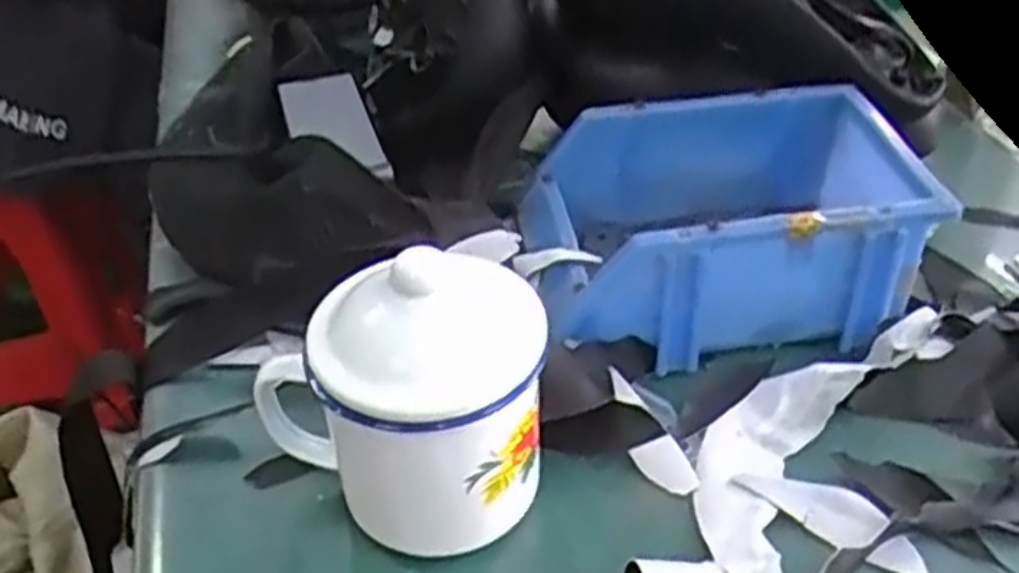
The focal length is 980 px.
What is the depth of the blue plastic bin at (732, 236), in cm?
47.1
